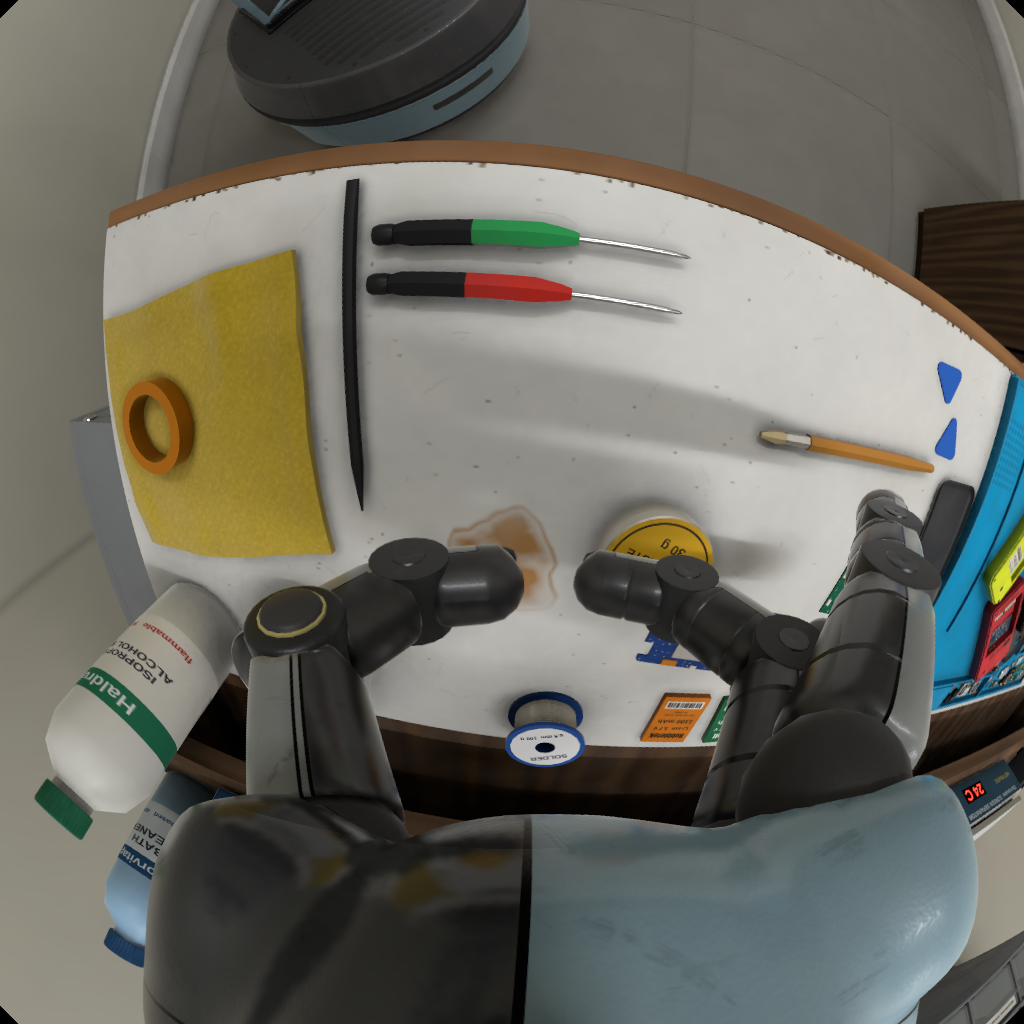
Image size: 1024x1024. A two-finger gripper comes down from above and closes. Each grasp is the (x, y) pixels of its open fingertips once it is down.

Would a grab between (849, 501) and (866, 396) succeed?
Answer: Yes

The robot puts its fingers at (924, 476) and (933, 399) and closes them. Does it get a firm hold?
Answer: No

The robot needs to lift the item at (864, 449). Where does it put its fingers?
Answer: [[851, 478], [865, 423]]

